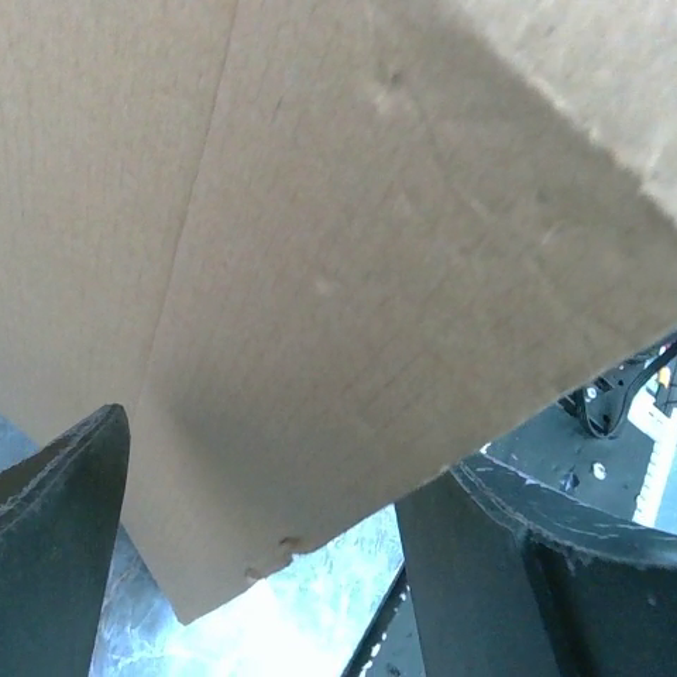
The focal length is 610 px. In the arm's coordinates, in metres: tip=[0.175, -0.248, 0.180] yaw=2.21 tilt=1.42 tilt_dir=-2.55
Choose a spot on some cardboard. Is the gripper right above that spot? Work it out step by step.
Cardboard: at (309, 224)
Spot straight below the gripper: (151, 545)
Gap right in the image ≈ -0.016 m, ignoring height (the point only appears right of the landing spot because of the viewpoint)
Gap up in the image ≈ -0.004 m
Image right, in the arm's axes = (cos(yaw), sin(yaw)) = (cos(2.21), sin(2.21)) = (-0.597, 0.803)
Image up, in the arm's axes = (-sin(yaw), cos(yaw)) = (-0.803, -0.597)
Move = gap right × image right + gap up × image up = -0.016 × (-0.597, 0.803) + (-0.004) × (-0.803, -0.597) = (0.013, -0.010) m
New position = tip + move = (0.175, -0.248) + (0.013, -0.010) = (0.188, -0.258) m
Length of the move = √(0.013² + (-0.010)²) = 0.016 m
Lined up (within 0.02 m)? 0.016 < 0.02, so yes
